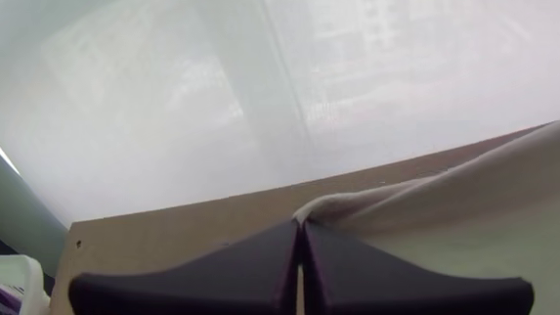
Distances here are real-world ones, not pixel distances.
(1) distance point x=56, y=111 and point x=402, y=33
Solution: 23.2 inches
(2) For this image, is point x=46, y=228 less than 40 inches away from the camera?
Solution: yes
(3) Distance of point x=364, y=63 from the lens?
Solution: 17.6 inches
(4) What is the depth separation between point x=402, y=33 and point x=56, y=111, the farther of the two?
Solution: 4.0 inches
